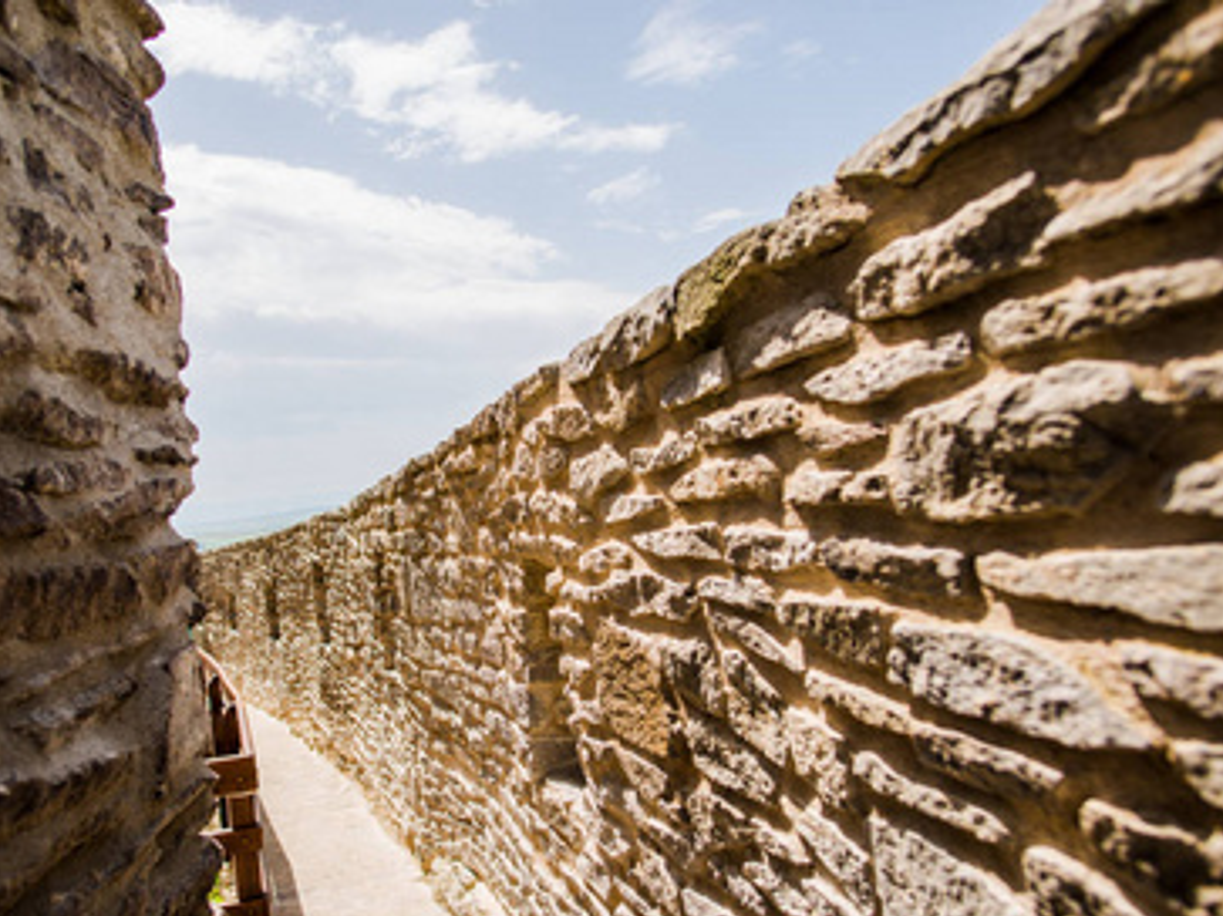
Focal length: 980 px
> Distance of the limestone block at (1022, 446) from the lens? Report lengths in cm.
About 98.3 cm
